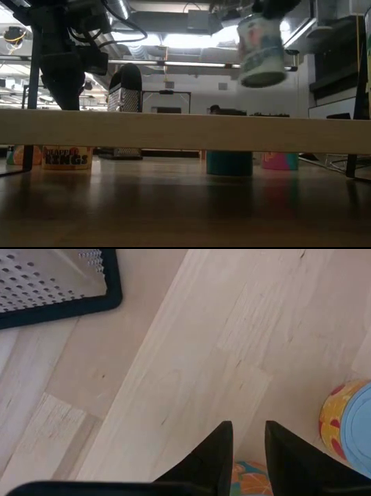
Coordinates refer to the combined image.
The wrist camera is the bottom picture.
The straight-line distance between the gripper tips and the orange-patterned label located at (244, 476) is 5.4 centimeters.
